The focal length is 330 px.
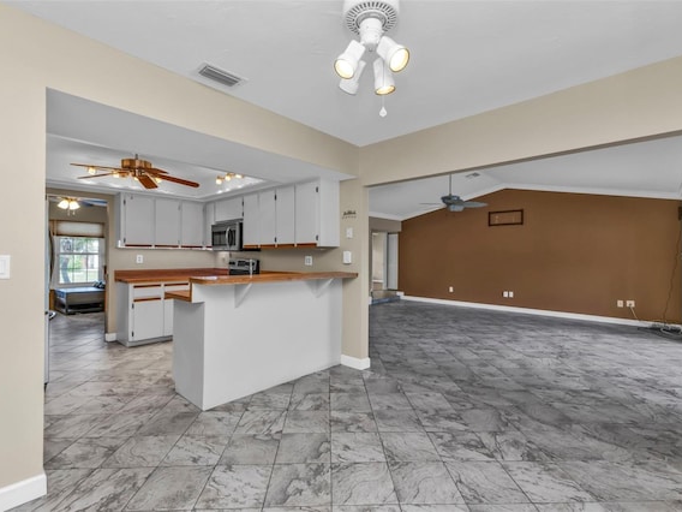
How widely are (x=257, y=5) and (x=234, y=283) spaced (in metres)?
1.81

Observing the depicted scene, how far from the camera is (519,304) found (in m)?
7.82

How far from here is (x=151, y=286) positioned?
4623mm

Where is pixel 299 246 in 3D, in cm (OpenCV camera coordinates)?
(-49, -11, 396)

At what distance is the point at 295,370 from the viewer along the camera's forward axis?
3.40m

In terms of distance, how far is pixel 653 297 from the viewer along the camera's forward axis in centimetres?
623

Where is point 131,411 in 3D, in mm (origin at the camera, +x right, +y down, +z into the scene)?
(-1680, 1247, 2656)

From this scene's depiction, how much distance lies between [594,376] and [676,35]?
3.21 metres

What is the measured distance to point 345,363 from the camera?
3826 mm

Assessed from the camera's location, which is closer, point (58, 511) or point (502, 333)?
point (58, 511)

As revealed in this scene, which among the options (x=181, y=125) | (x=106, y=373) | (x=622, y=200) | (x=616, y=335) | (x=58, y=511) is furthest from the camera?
(x=622, y=200)

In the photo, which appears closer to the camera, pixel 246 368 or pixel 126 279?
pixel 246 368

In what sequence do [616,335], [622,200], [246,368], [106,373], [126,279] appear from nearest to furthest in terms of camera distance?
[246,368] < [106,373] < [126,279] < [616,335] < [622,200]

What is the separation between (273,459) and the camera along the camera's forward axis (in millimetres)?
2045

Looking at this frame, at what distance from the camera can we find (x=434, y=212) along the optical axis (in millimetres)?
9361

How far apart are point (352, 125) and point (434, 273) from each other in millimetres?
6913

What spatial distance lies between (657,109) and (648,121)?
0.08 meters

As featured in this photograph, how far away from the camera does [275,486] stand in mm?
1812

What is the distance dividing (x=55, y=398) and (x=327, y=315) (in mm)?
2546

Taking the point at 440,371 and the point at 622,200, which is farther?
the point at 622,200

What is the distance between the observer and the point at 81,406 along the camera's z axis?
2.73m

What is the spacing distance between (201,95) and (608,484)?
3.51 m

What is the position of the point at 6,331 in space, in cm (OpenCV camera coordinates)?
(-164, 37, 162)
